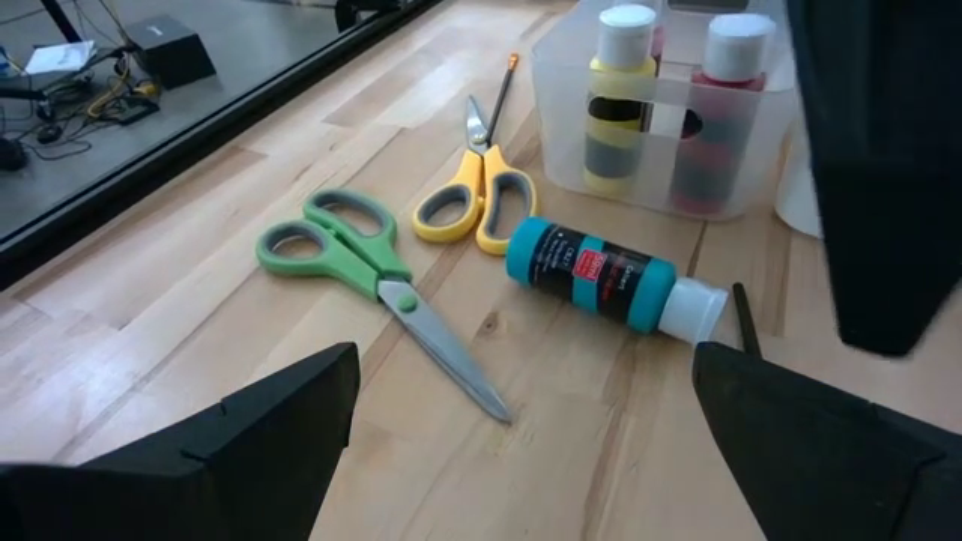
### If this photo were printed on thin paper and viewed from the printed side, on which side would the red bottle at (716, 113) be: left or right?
Right

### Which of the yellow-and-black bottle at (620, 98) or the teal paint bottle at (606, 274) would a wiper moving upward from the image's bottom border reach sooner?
The teal paint bottle

